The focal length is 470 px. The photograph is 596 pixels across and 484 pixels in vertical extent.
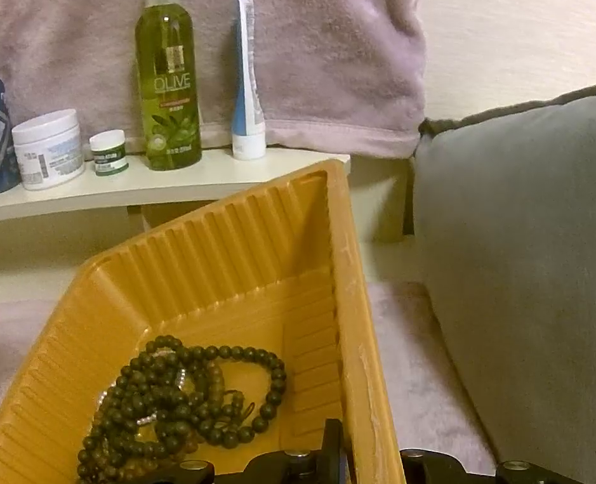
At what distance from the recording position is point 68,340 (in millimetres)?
262

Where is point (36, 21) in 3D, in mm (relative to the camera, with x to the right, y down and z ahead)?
(-240, -207, 354)

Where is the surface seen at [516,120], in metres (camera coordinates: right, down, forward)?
(0.130, -0.078, 0.263)

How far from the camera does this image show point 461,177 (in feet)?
0.981

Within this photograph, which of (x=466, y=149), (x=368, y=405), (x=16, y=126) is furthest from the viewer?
(x=16, y=126)

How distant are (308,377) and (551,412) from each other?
120mm

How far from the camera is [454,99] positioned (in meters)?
0.421

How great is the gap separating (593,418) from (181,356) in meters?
0.226

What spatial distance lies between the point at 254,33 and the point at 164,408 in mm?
289

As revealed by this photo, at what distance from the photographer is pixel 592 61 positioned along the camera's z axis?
0.393 m

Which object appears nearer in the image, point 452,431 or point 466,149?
point 452,431

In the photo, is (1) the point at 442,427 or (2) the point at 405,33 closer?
(1) the point at 442,427

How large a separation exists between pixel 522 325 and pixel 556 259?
0.038 metres

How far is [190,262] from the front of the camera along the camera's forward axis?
33.4 centimetres

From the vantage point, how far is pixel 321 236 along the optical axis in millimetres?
321

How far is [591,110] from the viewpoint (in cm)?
20.7

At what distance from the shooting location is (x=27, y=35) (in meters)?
0.360
